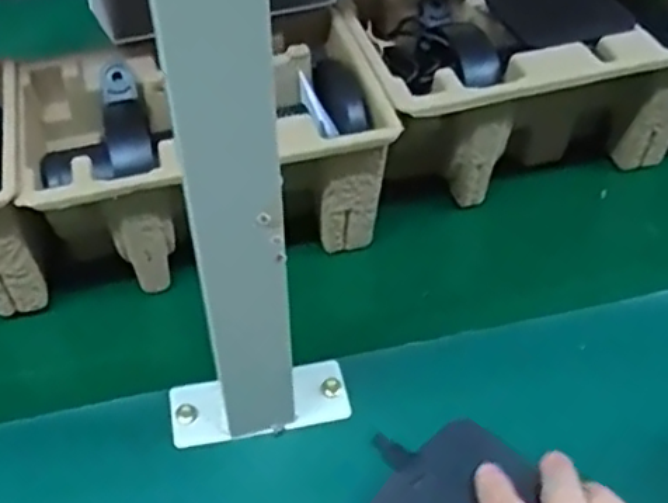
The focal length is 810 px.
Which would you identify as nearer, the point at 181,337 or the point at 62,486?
the point at 62,486

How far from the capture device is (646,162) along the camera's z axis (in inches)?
23.73

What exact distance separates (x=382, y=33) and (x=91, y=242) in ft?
0.801

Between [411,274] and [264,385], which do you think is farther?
[411,274]

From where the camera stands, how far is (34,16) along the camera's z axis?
0.821 meters

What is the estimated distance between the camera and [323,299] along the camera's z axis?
56.2 centimetres

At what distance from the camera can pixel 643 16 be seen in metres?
0.588

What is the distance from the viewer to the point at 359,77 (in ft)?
1.686

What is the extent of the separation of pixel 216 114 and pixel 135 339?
0.901ft

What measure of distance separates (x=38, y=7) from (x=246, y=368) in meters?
0.583

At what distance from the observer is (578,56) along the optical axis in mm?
512

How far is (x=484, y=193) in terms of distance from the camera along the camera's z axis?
1.883 ft

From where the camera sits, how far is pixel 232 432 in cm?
44.0

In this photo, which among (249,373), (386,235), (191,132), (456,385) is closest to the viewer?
(191,132)

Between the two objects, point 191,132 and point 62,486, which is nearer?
point 191,132

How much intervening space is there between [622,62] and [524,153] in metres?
0.104

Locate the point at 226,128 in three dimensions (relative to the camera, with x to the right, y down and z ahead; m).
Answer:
(-0.039, -0.045, 0.290)

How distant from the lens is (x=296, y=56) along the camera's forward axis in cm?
52.5

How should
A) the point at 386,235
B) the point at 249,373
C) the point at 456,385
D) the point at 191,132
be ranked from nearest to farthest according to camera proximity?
the point at 191,132, the point at 249,373, the point at 456,385, the point at 386,235

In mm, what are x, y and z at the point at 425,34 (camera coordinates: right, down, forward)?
(63, -149, 563)

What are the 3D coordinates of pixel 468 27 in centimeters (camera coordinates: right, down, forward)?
(8.9, -15.0, 54.9)

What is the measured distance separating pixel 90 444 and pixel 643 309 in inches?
12.92

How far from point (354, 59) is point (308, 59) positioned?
0.099ft
